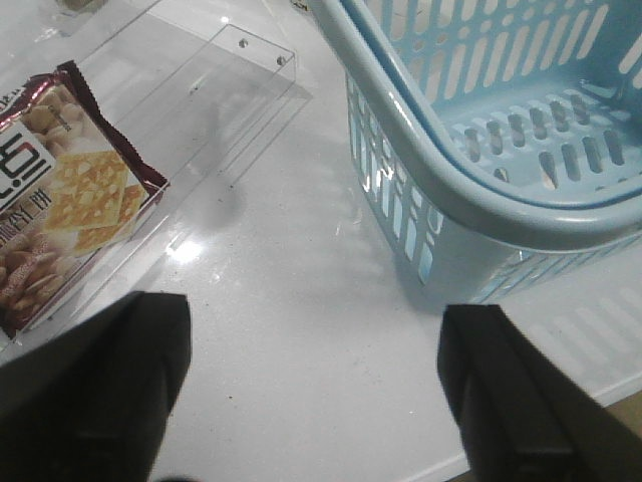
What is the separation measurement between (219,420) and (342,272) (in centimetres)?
13.2

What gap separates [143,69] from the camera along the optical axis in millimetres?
492

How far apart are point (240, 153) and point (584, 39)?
31.6 centimetres

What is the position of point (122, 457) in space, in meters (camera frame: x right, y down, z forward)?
(-0.029, 0.035, 0.072)

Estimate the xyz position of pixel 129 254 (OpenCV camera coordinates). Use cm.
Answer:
(-14.7, 2.7, 38.0)

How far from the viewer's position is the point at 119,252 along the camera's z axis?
0.379 m

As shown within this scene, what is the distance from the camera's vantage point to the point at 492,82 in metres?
0.431

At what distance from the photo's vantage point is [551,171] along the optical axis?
0.409 metres

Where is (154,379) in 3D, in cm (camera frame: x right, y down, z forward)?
(-2.9, 2.8, 8.6)

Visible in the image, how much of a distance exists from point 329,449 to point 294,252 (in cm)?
14.1

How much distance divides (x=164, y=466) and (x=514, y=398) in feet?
0.947

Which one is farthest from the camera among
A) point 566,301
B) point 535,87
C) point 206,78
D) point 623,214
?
point 206,78

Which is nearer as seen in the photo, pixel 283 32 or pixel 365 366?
pixel 365 366

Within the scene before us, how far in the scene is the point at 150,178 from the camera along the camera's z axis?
1.250ft

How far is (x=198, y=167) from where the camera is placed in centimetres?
42.8

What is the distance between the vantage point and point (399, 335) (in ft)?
1.140

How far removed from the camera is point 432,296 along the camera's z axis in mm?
339

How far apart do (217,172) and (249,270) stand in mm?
100

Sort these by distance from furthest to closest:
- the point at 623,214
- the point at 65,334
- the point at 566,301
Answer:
the point at 566,301 → the point at 623,214 → the point at 65,334

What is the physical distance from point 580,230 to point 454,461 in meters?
0.191

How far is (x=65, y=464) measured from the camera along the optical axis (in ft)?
0.232

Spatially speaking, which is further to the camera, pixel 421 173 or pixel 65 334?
pixel 421 173
